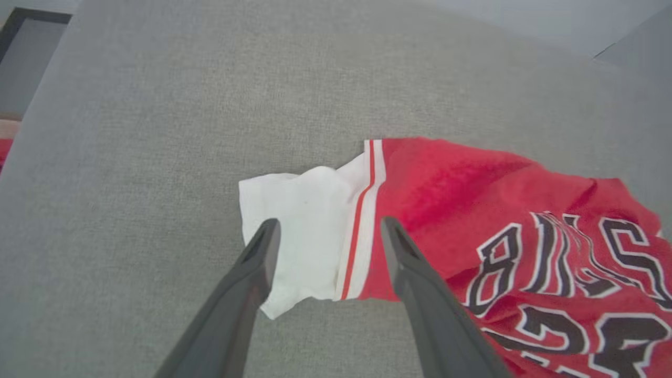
Q1. Distance of the spot at pixel (220,265) from the lens (metres)?
A1. about 0.194 m

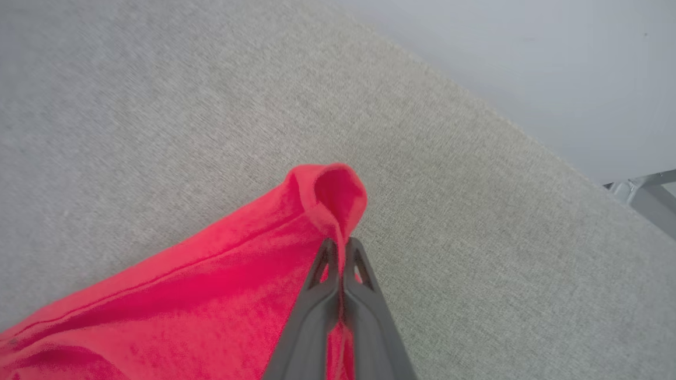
Q2. Distance of the spot at pixel (158,203) from the lens (metres)?
A2. about 0.172 m

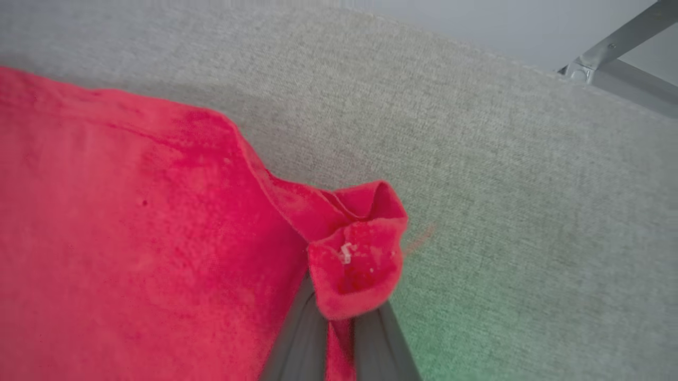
Q3. Distance of the spot at pixel (626,268) from the lens (metres)?
A3. about 0.100 m

